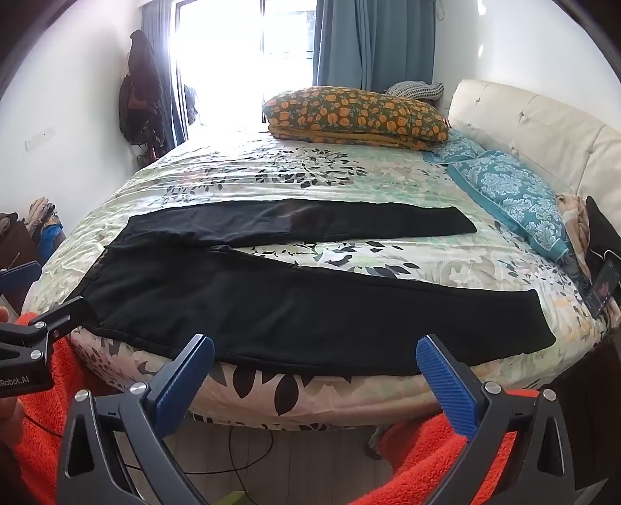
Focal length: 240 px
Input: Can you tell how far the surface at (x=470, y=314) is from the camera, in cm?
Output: 32.4 cm
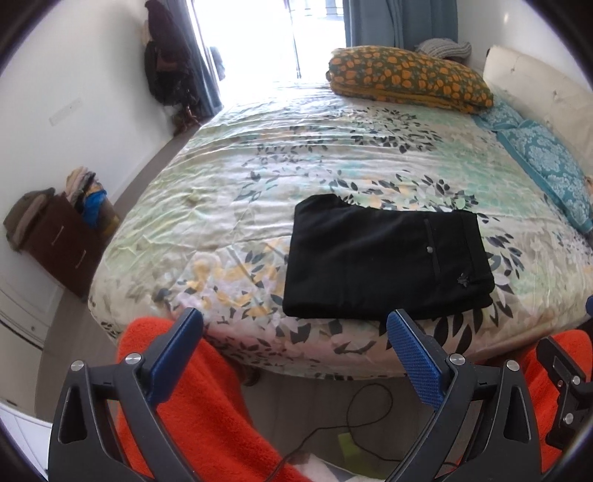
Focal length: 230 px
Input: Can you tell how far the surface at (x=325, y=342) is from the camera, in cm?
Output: 31.0 cm
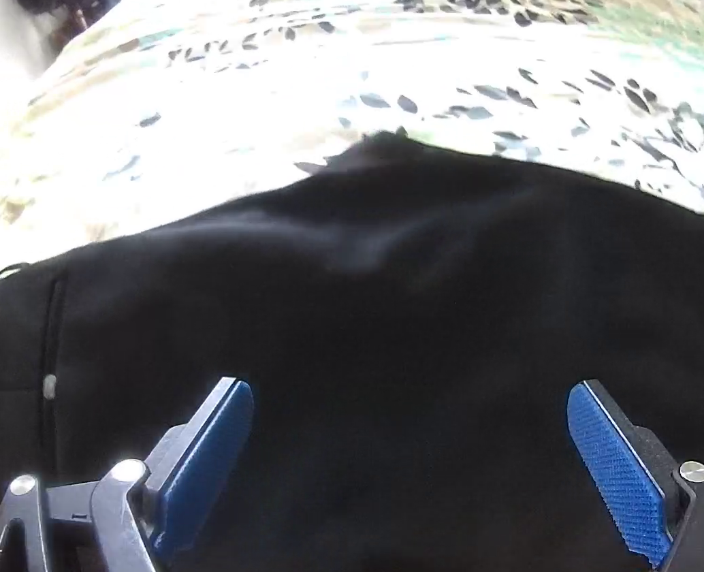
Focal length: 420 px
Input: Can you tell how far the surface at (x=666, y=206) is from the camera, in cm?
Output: 20.2 cm
